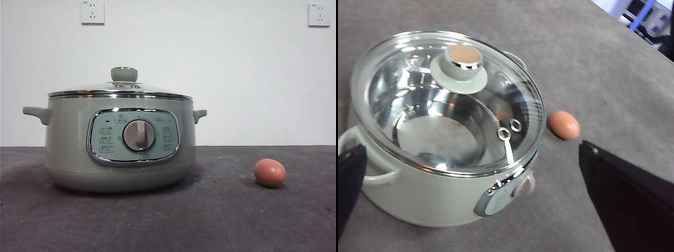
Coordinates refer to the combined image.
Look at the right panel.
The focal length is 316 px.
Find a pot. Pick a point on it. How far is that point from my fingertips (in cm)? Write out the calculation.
Where the fingertips would meet: pixel (472, 152), depth ≈ 13.3 cm
Pot: pixel (434, 201), depth ≈ 33.8 cm
Forward = object depth - fingertip depth = 33.8 - 13.3 = 20.5 cm
Right of the fingertips ≈ -4.2 cm
Down from the fingertips ≈ 9.3 cm
Total distance = sqrt(forward^2 + right^2 + down^2) = sqrt(20.5^2 + (-4.2)^2 + 9.3^2) = 22.9 cm
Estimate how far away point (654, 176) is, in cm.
9.9
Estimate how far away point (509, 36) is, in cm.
79.8
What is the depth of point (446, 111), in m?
0.474
